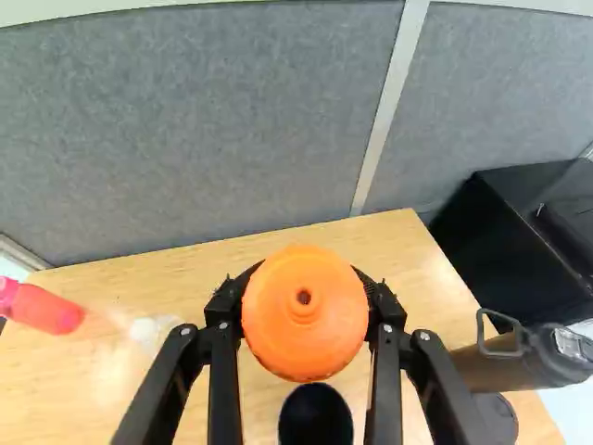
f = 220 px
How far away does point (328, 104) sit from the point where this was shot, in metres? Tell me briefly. From the viewpoint of this photo, point (328, 104) is 0.407 m away.
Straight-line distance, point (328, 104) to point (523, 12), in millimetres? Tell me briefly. Measured point to point, point (328, 104) and point (523, 12) are 364 mm apart.
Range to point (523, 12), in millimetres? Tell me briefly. Point (523, 12) lies at roughly 350 mm from the camera.
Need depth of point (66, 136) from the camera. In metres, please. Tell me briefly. The distance from the camera to point (66, 136) is 0.345 m.
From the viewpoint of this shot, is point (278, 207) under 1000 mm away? Yes
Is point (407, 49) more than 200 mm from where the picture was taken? Yes
